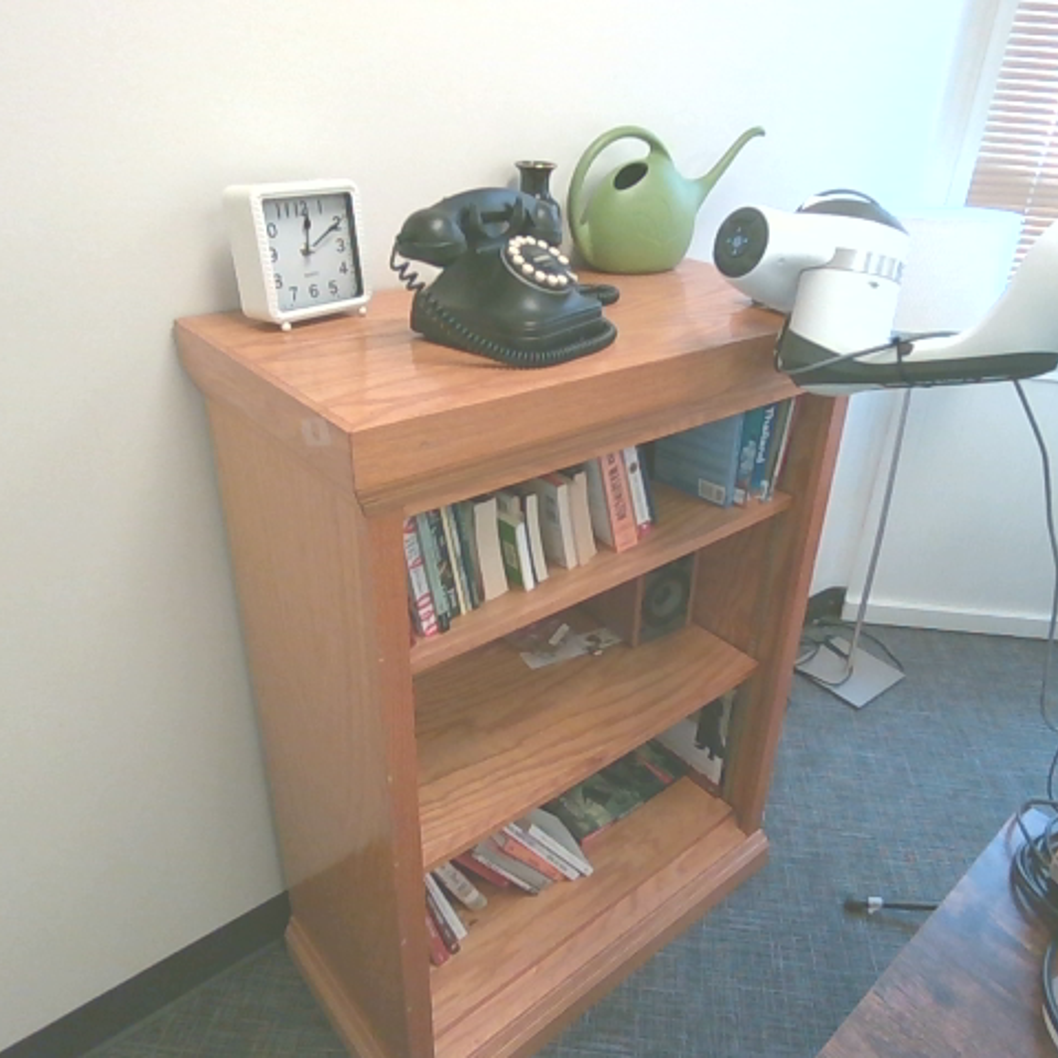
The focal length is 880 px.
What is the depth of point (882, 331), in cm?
84.0
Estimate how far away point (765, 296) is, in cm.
89.9
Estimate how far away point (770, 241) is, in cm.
83.8
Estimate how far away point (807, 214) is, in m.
0.858
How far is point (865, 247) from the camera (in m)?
0.818
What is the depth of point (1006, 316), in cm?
71.7
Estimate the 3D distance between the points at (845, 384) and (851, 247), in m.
0.126
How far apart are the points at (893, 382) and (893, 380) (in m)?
0.006
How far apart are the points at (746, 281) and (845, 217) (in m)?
0.105
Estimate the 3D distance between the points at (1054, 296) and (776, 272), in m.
0.255
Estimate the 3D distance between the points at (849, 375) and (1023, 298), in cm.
16.5
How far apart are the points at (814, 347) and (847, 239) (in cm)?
10.2
